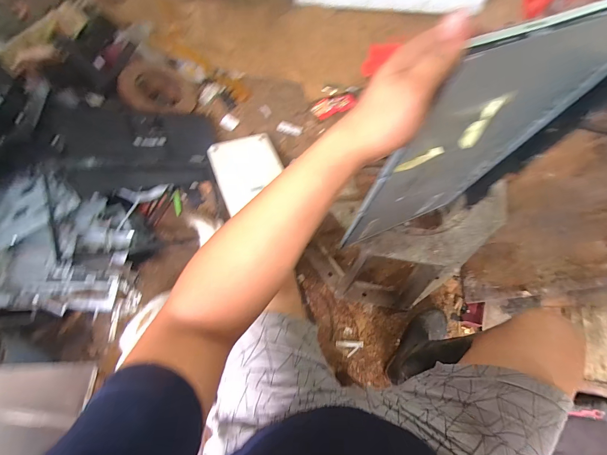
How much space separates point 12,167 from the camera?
2.369 ft

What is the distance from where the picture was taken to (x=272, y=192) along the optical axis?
246 mm

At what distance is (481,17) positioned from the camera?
1.305 metres

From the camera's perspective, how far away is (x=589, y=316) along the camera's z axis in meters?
0.635

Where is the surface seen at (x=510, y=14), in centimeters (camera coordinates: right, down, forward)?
(94.7, -97.8, 135.5)

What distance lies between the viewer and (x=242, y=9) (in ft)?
4.215

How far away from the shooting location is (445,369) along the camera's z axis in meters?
0.507

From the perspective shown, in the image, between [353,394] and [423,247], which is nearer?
[353,394]

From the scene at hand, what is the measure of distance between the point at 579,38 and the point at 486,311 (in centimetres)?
75.3

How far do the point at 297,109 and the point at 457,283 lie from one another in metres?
0.818

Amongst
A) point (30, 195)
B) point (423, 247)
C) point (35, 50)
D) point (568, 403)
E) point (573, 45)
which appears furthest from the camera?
point (35, 50)

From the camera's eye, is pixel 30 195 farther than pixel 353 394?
Yes

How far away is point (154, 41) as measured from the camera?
1.101 metres

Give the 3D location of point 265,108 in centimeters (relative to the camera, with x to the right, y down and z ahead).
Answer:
(-14.6, -45.9, 114.2)

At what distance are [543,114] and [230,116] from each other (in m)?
0.989

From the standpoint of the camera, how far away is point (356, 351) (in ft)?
2.838

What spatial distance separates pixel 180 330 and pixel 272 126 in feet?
3.229

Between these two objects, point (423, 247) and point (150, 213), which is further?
point (150, 213)

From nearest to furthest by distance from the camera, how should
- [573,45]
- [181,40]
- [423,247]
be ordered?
[573,45]
[423,247]
[181,40]

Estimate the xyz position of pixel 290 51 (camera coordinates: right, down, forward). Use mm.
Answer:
(-52, -714, 1197)

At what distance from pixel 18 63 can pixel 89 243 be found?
61.7 centimetres

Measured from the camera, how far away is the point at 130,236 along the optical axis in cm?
84.7

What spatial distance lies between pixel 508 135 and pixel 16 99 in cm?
116.0
